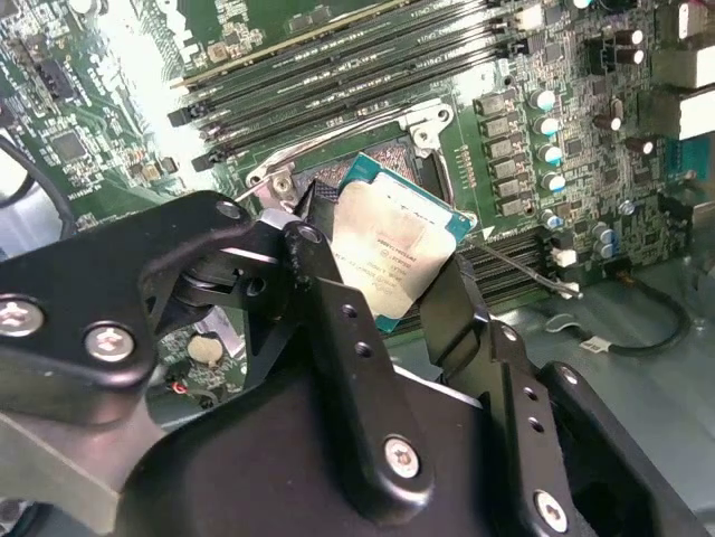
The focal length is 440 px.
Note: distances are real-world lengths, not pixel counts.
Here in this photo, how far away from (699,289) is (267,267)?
208 millimetres

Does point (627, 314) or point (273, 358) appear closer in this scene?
point (273, 358)

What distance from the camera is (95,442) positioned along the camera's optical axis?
5.9 centimetres

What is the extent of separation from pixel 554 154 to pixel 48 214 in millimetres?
259

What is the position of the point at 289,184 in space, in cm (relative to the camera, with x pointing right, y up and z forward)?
(-3.1, 3.9, 21.1)

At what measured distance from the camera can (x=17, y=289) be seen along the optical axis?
62 mm

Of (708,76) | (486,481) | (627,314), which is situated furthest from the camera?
(627,314)

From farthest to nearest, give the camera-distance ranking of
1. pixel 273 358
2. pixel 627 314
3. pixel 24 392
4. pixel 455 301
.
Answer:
pixel 627 314, pixel 455 301, pixel 273 358, pixel 24 392

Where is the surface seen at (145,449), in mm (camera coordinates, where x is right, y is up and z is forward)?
(-29, -26, 61)

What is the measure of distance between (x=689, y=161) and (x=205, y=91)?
0.232 metres

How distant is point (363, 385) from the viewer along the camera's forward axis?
0.239 feet

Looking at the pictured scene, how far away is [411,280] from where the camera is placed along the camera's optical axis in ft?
0.492

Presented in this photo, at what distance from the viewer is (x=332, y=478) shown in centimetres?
6.4

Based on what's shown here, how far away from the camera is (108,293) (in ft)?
0.227

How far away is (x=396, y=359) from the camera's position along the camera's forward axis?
260 mm

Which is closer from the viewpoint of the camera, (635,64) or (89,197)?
(635,64)

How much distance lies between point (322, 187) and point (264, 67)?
0.266 feet

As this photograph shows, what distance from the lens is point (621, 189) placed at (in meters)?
0.229

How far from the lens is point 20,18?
18.0cm

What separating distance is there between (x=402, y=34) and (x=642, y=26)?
104mm

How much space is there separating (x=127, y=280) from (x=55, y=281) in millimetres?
10

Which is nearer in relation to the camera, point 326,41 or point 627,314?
point 326,41

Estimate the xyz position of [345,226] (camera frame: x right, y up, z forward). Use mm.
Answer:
(-3, 12, 143)
